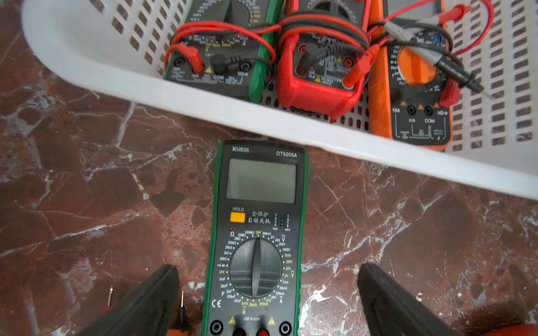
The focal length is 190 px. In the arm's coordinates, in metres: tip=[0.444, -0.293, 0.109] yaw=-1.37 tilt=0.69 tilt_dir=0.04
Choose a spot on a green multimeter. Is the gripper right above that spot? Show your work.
Green multimeter: at (257, 232)
Spot straight below the gripper: (257, 248)
Offset right in the picture ≈ 0.000 m
Offset up in the picture ≈ 0.011 m
Picture right, in the arm's axes = (cos(yaw), sin(yaw)) = (cos(-1.37), sin(-1.37)) = (0.199, -0.980)
Picture up, in the arm's axes = (-sin(yaw), cos(yaw)) = (0.980, 0.199)
Move = offset right × picture right + offset up × picture up = 0.000 × (0.199, -0.980) + 0.011 × (0.980, 0.199) = (0.011, 0.002) m
New position = tip + move = (0.444, -0.293) + (0.011, 0.002) = (0.455, -0.291) m
Length of the move = √(0.011² + 0.002²) = 0.011 m
Lined up (within 0.02 m)? 0.011 < 0.02, so yes
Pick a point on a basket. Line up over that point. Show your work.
Basket: at (204, 103)
Spot straight below the gripper: (257, 248)
Offset right in the picture ≈ -0.033 m
Offset up in the picture ≈ 0.078 m
Picture right, in the arm's axes = (cos(yaw), sin(yaw)) = (cos(-1.37), sin(-1.37)) = (0.199, -0.980)
Picture up, in the arm's axes = (-sin(yaw), cos(yaw)) = (0.980, 0.199)
Move = offset right × picture right + offset up × picture up = -0.033 × (0.199, -0.980) + 0.078 × (0.980, 0.199) = (0.070, 0.048) m
New position = tip + move = (0.444, -0.293) + (0.070, 0.048) = (0.514, -0.245) m
Length of the move = √(0.070² + 0.048²) = 0.085 m
Lined up already (within 0.02 m)? 0.085 ≥ 0.02, so no
